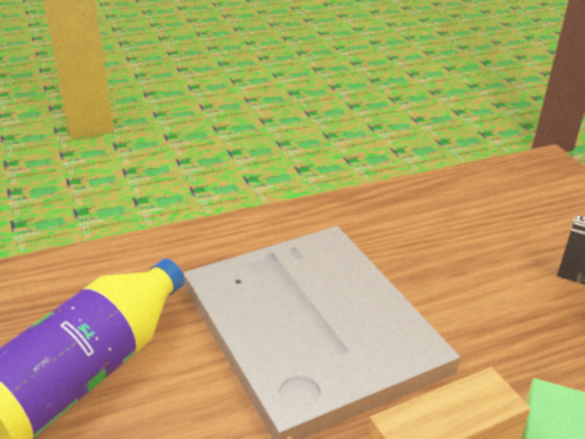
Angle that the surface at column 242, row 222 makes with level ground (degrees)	0
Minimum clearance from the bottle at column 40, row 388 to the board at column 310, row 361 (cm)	1.0
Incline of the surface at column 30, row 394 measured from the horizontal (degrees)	53
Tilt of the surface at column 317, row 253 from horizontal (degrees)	0
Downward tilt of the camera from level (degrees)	36
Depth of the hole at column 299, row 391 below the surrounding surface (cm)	0.5
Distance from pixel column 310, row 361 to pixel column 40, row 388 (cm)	20.1
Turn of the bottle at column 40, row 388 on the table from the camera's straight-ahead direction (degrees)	34
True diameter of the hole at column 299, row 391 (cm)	3.1
